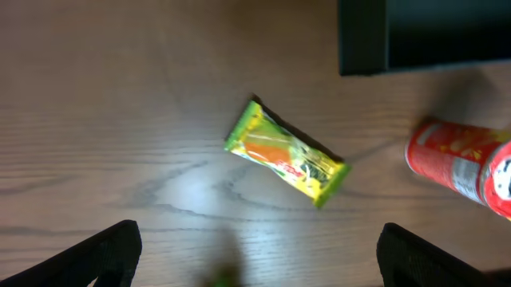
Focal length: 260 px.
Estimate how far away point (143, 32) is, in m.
0.25
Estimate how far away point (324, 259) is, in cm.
32.0
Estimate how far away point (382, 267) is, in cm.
9.3
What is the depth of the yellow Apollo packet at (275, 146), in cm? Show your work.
Actual size ≈ 12.9 cm
Edge pixels: (237, 122), (338, 187)
Size in the image = √((338 − 237)² + (187 − 122)²) = 120 px
Depth = focal length × actual size / size in the image = 260 × 12.9 / 120 = 27.9 cm
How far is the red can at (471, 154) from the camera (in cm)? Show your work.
Actual size ≈ 6.1 cm
Edge pixels: (454, 190), (485, 128)
Size in the image = √((485 − 454)² + (190 − 128)²) = 69 px
Depth = focal length × actual size / size in the image = 260 × 6.1 / 69 = 23.0 cm
